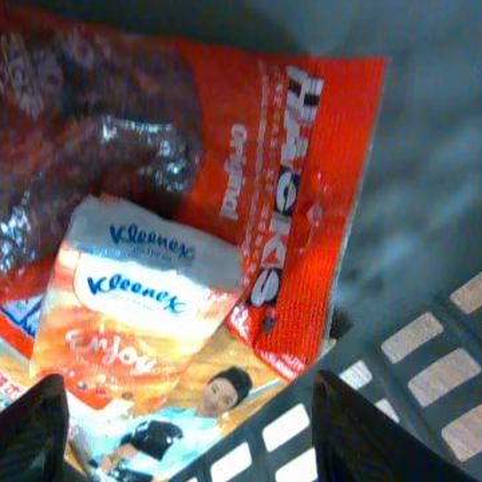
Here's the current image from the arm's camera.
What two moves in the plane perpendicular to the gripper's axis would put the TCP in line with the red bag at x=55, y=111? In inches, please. 1.5 inches to the left and 2.0 inches up
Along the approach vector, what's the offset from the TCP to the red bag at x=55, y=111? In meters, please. 0.058 meters
